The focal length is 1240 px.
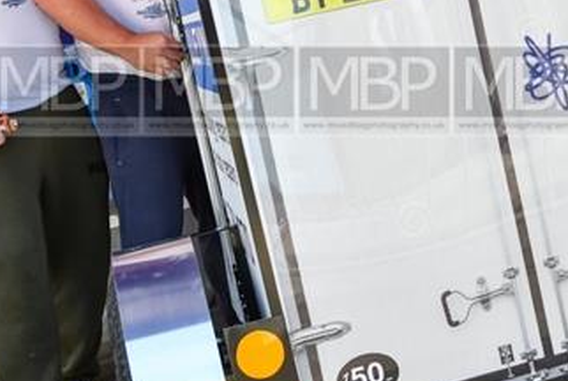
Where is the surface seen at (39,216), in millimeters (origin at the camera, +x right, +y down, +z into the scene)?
(-798, 80, 4148)

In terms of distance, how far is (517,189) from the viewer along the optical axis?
319cm

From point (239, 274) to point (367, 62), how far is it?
87 centimetres

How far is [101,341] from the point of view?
5012 millimetres

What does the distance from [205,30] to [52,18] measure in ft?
3.97

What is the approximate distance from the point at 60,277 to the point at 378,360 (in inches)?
63.0

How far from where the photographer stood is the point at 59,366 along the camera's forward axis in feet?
13.6

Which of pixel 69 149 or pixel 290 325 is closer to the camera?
pixel 290 325

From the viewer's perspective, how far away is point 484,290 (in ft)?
10.5

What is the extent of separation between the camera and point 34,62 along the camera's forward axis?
13.6ft

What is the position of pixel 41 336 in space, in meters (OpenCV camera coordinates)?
(-0.77, 0.46, 4.07)

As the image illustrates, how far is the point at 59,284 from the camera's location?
4442 mm

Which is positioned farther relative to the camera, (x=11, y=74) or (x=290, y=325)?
(x=11, y=74)

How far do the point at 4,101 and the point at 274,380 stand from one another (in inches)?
59.2

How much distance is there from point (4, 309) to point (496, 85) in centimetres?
181

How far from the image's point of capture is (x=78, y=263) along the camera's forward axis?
14.5 ft

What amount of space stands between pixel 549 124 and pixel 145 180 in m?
1.51

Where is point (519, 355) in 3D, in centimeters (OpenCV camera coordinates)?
(62, 43, 325)

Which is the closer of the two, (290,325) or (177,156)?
(290,325)

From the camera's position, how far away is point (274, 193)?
315 cm

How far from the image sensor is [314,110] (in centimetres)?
312
